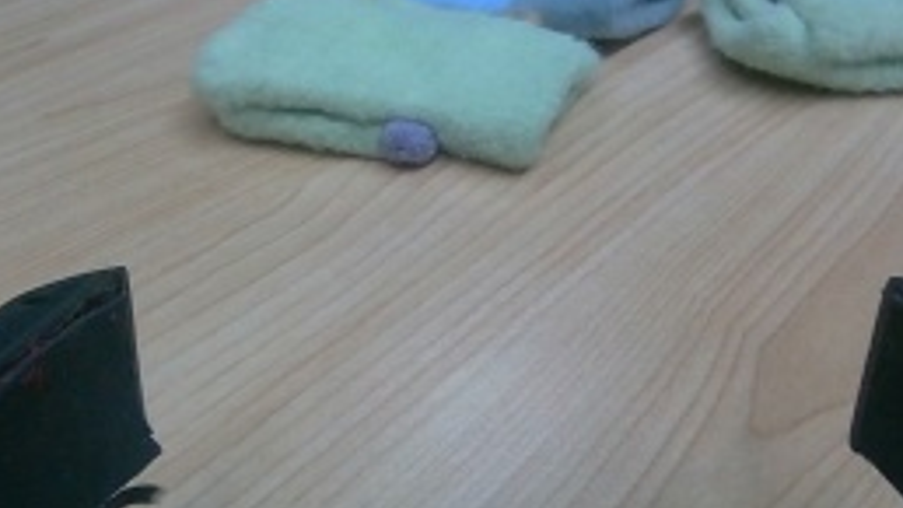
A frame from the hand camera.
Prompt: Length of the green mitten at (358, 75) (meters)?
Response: 0.107m end to end.

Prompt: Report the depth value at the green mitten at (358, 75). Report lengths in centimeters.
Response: Around 22.0cm.

